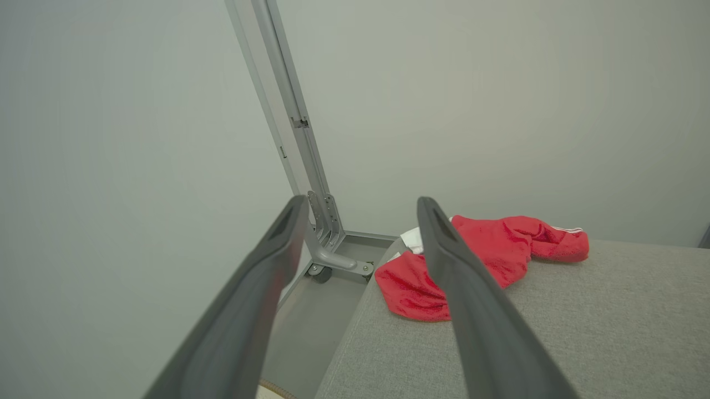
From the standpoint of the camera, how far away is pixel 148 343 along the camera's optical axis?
467mm

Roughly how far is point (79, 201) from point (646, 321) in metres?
0.727

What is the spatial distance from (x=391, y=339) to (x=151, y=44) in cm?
58.0

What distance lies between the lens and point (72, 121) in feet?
1.159

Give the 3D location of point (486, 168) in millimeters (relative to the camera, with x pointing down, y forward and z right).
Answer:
(-57, 662, 326)

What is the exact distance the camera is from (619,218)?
58.7 centimetres

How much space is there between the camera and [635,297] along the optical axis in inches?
11.71

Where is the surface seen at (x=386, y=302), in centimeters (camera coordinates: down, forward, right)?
(15.5, 37.6, 4.5)

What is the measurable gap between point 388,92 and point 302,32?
270 millimetres

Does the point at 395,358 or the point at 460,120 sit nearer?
the point at 395,358

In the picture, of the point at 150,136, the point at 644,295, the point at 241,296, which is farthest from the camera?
the point at 150,136

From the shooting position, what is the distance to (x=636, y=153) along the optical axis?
20.43 inches

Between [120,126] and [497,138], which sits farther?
[497,138]

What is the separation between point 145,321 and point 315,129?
1.969ft

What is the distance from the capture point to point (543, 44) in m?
0.502

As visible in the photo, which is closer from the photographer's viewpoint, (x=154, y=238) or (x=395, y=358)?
(x=395, y=358)

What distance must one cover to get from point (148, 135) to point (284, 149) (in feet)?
1.135

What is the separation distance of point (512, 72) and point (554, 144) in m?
0.183

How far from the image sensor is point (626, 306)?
29.0 centimetres

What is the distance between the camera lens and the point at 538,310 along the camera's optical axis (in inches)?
12.19

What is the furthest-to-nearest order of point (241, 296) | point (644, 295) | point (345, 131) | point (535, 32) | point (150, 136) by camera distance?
1. point (345, 131)
2. point (535, 32)
3. point (150, 136)
4. point (644, 295)
5. point (241, 296)

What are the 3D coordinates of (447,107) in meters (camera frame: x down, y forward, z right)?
(-0.198, 0.631, 0.220)

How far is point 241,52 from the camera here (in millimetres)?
590
